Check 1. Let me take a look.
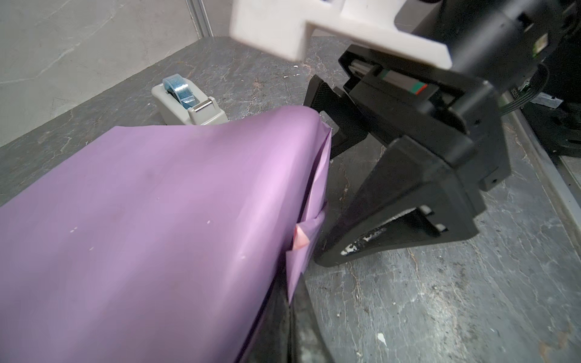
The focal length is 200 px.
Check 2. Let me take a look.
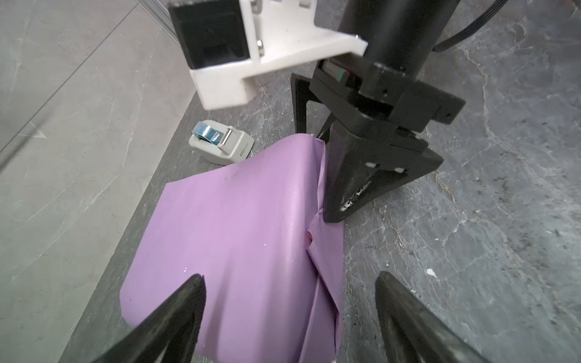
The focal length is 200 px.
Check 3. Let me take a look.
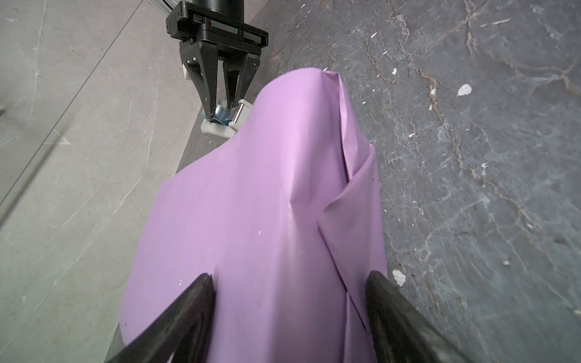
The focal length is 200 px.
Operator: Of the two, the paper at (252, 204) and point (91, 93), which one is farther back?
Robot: point (91, 93)
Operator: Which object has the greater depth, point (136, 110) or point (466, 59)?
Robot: point (136, 110)
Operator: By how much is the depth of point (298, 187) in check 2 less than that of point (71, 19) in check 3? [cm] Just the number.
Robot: 31.3
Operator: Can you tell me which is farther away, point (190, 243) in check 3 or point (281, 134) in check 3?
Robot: point (190, 243) in check 3
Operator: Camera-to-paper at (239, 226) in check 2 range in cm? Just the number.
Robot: 14.7
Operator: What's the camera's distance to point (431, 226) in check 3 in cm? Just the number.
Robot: 11.1
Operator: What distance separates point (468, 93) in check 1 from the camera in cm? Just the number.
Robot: 7.0
